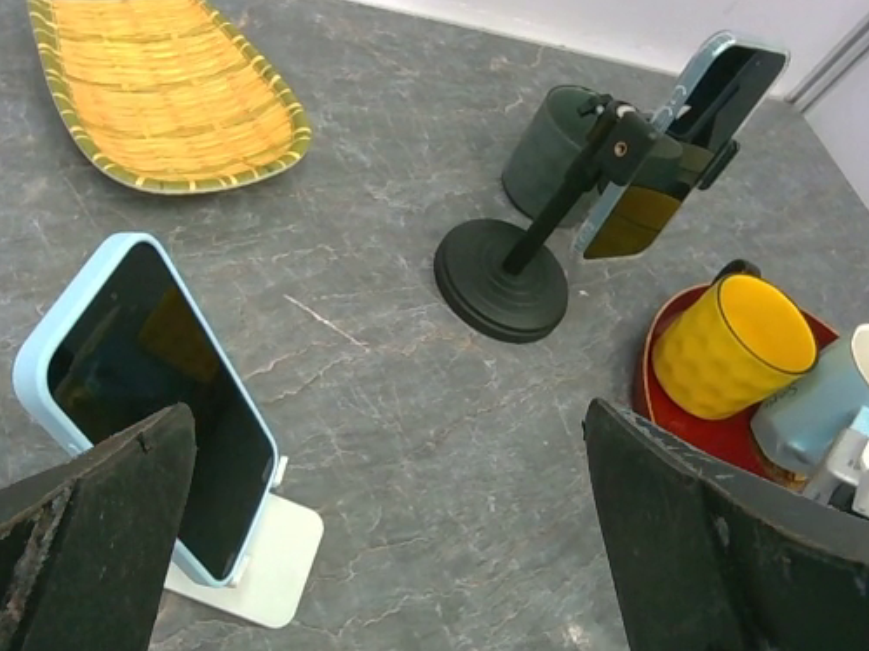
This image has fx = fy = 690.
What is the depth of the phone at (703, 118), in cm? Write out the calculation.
Actual size ~ 14.4 cm
Edges: (612, 256), (756, 40)
Apparent size = sqrt((756 - 612)**2 + (256 - 40)**2) = 260 px
Distance from the camera = focal length * actual size / apparent size = 690 * 14.4 / 260 = 38.2 cm
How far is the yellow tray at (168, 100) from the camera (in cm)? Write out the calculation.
Actual size ~ 16.9 cm
Edges: (50, 93), (290, 91)
Apparent size = sqrt((290 - 50)**2 + (93 - 91)**2) = 240 px
Distance from the camera = focal length * actual size / apparent size = 690 * 16.9 / 240 = 48.6 cm
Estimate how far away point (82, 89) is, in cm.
47.2
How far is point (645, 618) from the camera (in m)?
0.114
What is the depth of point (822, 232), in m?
0.772
